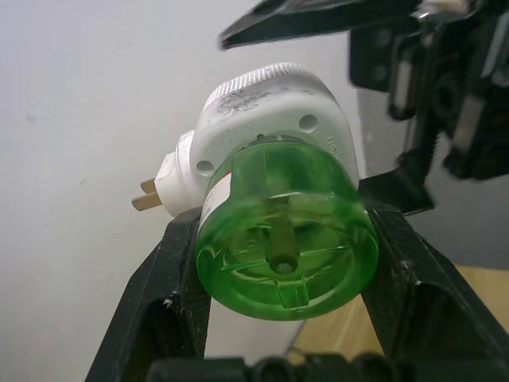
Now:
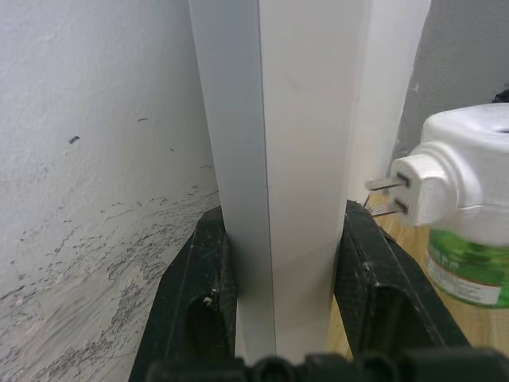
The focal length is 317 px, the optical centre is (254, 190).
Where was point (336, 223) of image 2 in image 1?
moved
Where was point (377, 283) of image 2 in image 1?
on the gripper
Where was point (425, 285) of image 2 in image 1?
on the gripper
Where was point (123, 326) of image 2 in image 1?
out of view
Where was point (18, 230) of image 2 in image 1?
out of view
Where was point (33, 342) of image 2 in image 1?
out of view
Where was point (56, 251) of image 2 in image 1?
out of view
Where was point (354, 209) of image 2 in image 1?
on the gripper
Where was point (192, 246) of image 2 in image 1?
on the gripper
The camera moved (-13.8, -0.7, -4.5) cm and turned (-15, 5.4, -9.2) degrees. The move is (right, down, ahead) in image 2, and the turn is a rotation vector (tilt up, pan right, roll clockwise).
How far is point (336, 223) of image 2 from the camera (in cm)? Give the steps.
Match in image 1: it moved, so can't triangulate
Depth ≈ 7.0 cm
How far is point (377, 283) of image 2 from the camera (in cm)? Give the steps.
Match in image 1: it moves with the camera, so can't triangulate
Depth ≈ 6.0 cm
